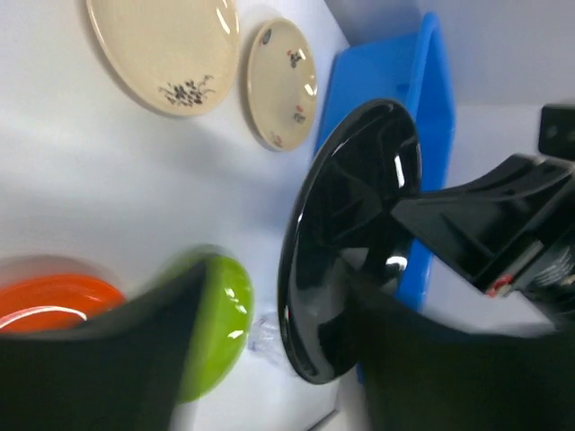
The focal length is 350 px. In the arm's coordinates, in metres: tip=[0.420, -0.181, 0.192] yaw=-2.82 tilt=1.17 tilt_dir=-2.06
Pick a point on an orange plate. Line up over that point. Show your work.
Orange plate: at (55, 301)
Spot straight below the gripper: (273, 258)
Offset right in the picture ≈ -0.011 m
Offset up in the picture ≈ -0.054 m
Picture right, in the arm's axes = (cos(yaw), sin(yaw)) = (cos(-2.82), sin(-2.82)) = (-0.949, -0.316)
Picture up, in the arm's axes = (-sin(yaw), cos(yaw)) = (0.316, -0.949)
Move = offset right * picture right + offset up * picture up = -0.011 * (-0.949, -0.316) + (-0.054) * (0.316, -0.949) = (-0.007, 0.055) m
New position = tip + move = (0.420, -0.181) + (-0.007, 0.055) = (0.413, -0.126) m
Distance to move = sqrt((-0.007)^2 + 0.055^2) = 0.055 m
Lined up before the move (within 0.02 m)? 0.055 >= 0.02, so no
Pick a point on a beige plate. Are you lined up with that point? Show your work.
Beige plate: at (172, 48)
Spot straight below the gripper: (273, 258)
Offset right in the picture ≈ 0.105 m, ignoring height (the point only appears left of the landing spot because of the viewpoint)
Offset up in the picture ≈ 0.128 m
Picture right, in the arm's axes = (cos(yaw), sin(yaw)) = (cos(-2.82), sin(-2.82)) = (-0.949, -0.316)
Picture up, in the arm's axes = (-sin(yaw), cos(yaw)) = (0.316, -0.949)
Move = offset right * picture right + offset up * picture up = 0.105 * (-0.949, -0.316) + 0.128 * (0.316, -0.949) = (-0.059, -0.155) m
New position = tip + move = (0.420, -0.181) + (-0.059, -0.155) = (0.361, -0.336) m
Distance to move = sqrt((-0.059)^2 + (-0.155)^2) = 0.166 m
Lined up (within 0.02 m)? 0.166 >= 0.02, so no
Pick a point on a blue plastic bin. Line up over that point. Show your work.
Blue plastic bin: at (404, 69)
Spot straight below the gripper: (273, 258)
Offset right in the picture ≈ 0.384 m
Offset up in the picture ≈ 0.150 m
Picture right, in the arm's axes = (cos(yaw), sin(yaw)) = (cos(-2.82), sin(-2.82)) = (-0.949, -0.316)
Picture up, in the arm's axes = (-sin(yaw), cos(yaw)) = (0.316, -0.949)
Move = offset right * picture right + offset up * picture up = 0.384 * (-0.949, -0.316) + 0.150 * (0.316, -0.949) = (-0.317, -0.264) m
New position = tip + move = (0.420, -0.181) + (-0.317, -0.264) = (0.103, -0.445) m
Distance to move = sqrt((-0.317)^2 + (-0.264)^2) = 0.413 m
Lined up before the move (within 0.02 m)? 0.413 >= 0.02, so no
